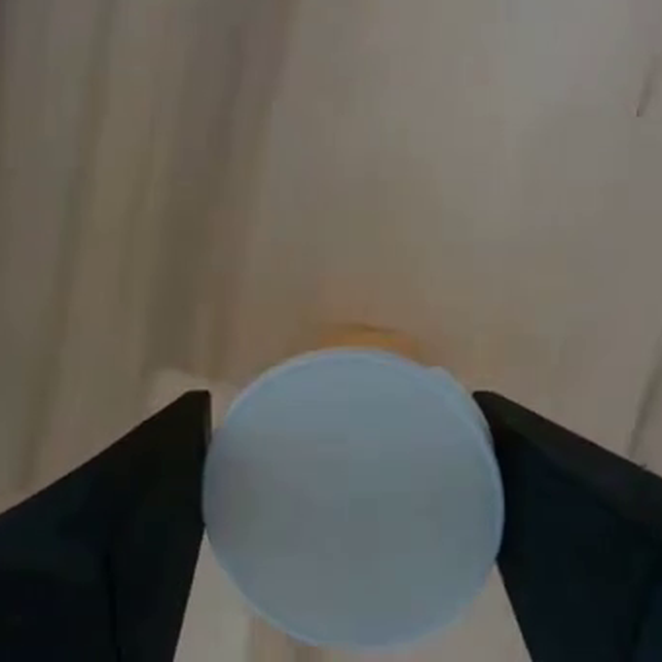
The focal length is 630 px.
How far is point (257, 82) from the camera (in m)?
0.167
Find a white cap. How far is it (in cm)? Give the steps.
Pixel: (349, 497)
Endpoints: (271, 368), (443, 625)
Size in pixels = √((443 - 271)² + (625 - 368)²) = 309 px
Physical size ≈ 4.4 cm
Distance = focal length × physical size / size in pixels = 630 × 4.4 / 309 = 9.0 cm
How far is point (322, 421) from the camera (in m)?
0.088
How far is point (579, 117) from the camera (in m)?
0.159
